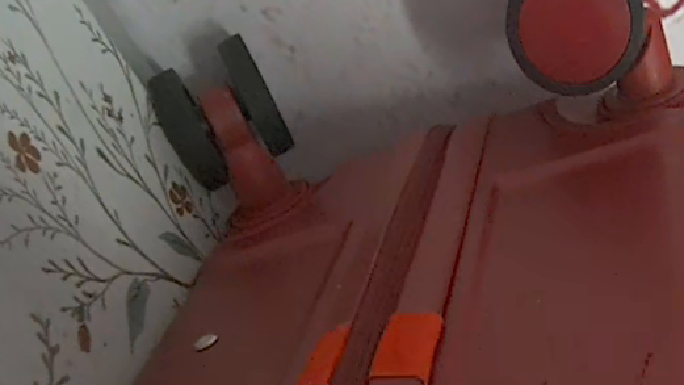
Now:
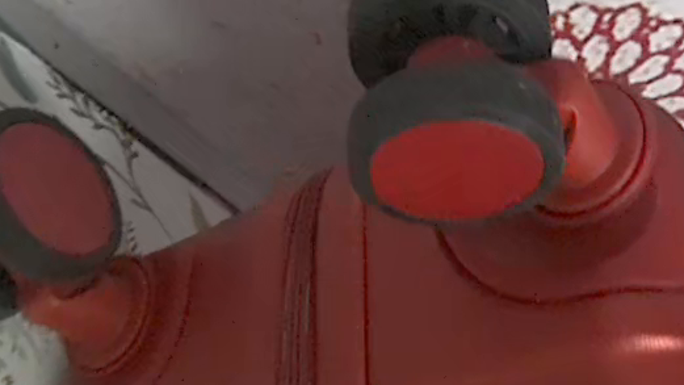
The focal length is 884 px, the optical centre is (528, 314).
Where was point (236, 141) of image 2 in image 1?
hidden
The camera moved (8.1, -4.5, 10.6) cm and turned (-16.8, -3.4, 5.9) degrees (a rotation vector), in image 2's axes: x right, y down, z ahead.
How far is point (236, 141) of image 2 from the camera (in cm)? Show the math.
Same point in image 1: hidden, so can't triangulate
Depth by eye: about 47.5 cm
